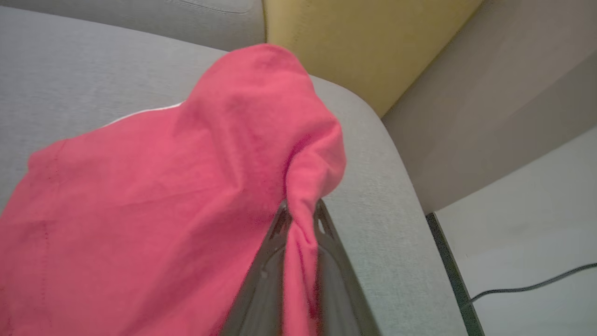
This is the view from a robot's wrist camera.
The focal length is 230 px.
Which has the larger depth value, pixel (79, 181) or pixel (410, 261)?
pixel (410, 261)
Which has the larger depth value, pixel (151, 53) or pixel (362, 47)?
pixel (362, 47)
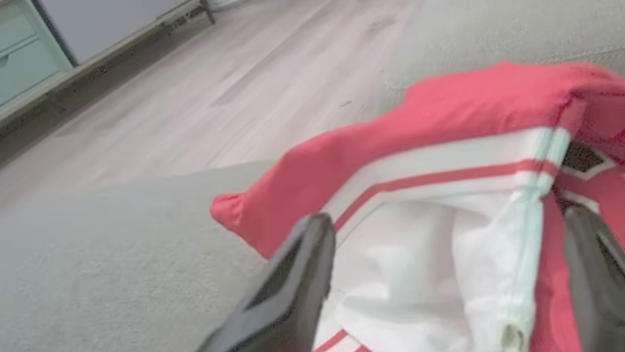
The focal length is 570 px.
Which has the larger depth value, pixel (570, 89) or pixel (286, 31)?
pixel (286, 31)
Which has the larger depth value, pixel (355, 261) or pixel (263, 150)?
pixel (263, 150)
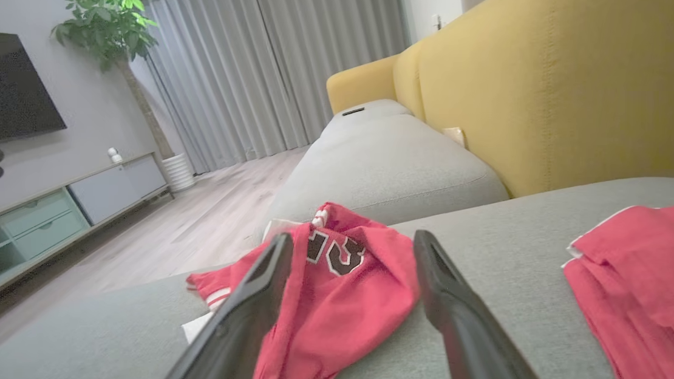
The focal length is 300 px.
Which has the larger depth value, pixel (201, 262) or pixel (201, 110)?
pixel (201, 110)
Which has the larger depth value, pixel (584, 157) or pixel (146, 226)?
pixel (146, 226)
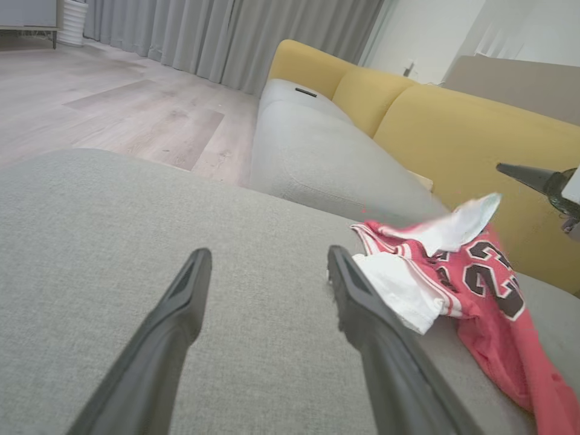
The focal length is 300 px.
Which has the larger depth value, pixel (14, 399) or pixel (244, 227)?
pixel (244, 227)
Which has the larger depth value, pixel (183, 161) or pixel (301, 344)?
pixel (183, 161)
